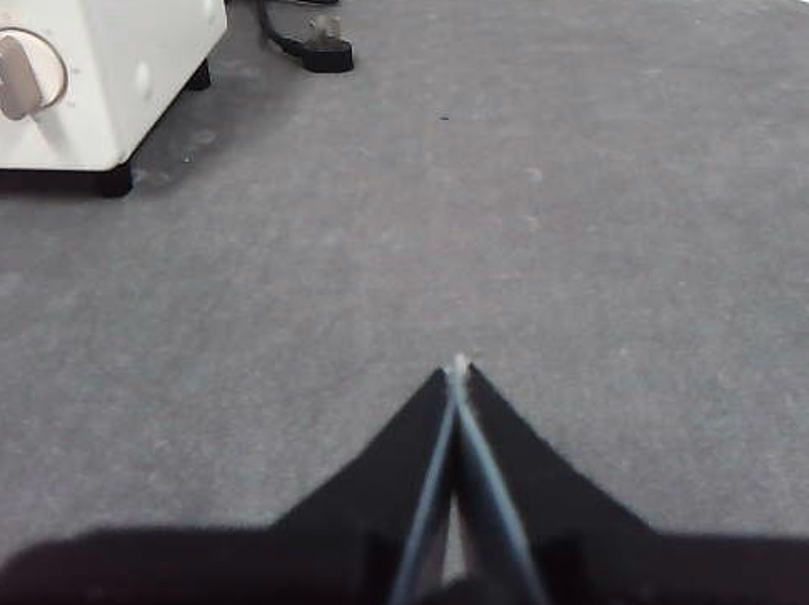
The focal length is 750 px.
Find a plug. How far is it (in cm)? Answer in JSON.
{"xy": [324, 54], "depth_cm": 55.7}
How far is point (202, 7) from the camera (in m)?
0.482
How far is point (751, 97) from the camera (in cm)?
54.8
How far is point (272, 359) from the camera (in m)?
0.301
